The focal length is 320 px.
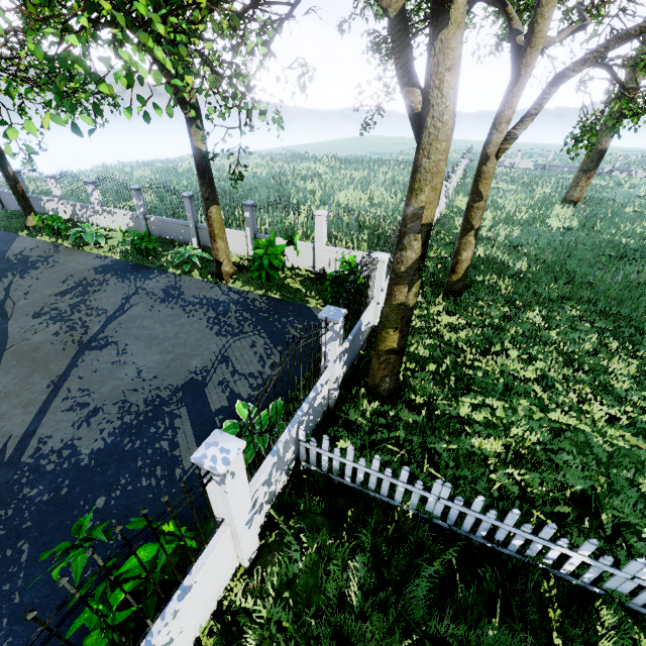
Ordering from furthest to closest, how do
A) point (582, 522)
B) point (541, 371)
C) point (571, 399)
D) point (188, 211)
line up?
1. point (188, 211)
2. point (541, 371)
3. point (571, 399)
4. point (582, 522)

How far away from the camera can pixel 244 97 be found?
22.1 ft

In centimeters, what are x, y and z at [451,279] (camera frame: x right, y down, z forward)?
(428, -146, 1073)

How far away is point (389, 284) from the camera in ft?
20.5

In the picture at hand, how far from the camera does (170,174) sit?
29969mm

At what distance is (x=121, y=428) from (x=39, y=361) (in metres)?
3.90

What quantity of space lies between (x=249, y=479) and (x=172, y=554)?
1.18 meters

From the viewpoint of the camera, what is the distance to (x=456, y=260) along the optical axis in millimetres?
10352

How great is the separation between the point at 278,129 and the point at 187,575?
7.75 metres

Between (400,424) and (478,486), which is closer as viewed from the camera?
(478,486)

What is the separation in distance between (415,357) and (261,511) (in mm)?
5133

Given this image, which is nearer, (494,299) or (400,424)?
(400,424)

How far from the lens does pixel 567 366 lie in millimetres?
8609

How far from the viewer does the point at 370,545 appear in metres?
5.16

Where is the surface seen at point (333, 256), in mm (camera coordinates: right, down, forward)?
(428, -2667, 13031)

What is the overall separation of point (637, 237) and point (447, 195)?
10.4 meters

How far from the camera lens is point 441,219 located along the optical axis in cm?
2031

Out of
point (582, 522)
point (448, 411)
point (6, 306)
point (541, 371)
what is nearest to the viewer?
point (582, 522)

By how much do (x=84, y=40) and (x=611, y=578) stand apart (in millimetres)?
9008

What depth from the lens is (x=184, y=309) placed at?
36.2ft

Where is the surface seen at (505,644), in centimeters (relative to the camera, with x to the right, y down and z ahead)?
(229, 404, 405)

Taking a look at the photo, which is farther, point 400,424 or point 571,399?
point 571,399

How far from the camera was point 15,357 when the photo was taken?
28.7 ft
